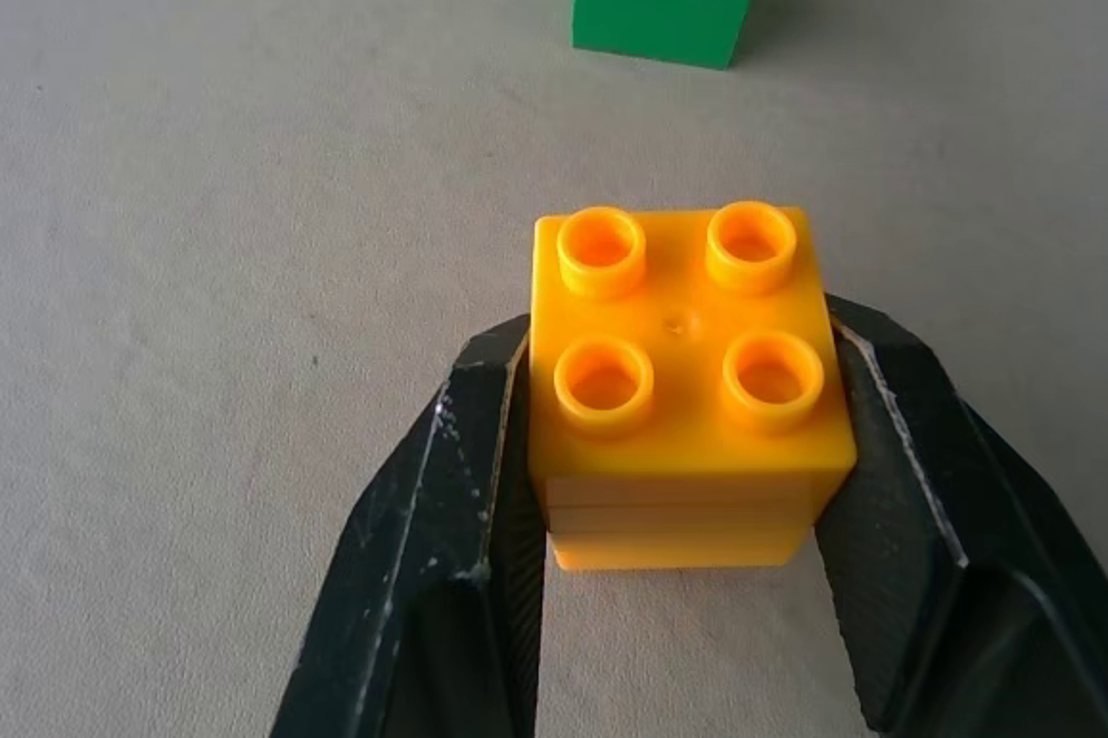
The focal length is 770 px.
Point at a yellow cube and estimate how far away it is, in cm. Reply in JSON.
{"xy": [685, 384], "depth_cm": 7.8}
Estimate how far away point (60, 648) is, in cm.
10.5
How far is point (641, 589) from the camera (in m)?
0.108
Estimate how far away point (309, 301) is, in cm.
13.4
